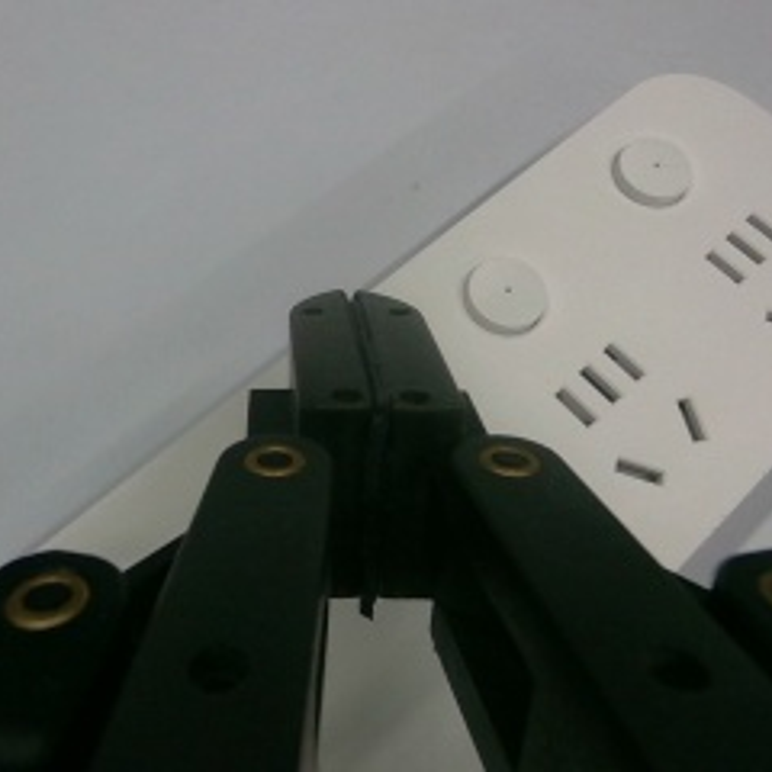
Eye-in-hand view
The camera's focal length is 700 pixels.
[request] In the real world, how wide is the round button (millimeters)? Reply in plain English.
[reply] It measures about 14 mm.
[request] At what distance from the camera does the power strip appear (millimeters)? Reply in plain English.
[reply] Close to 126 mm.
[request] Report the depth value at the round button. (in millimeters) Reply in plain English.
[reply] 124 mm.
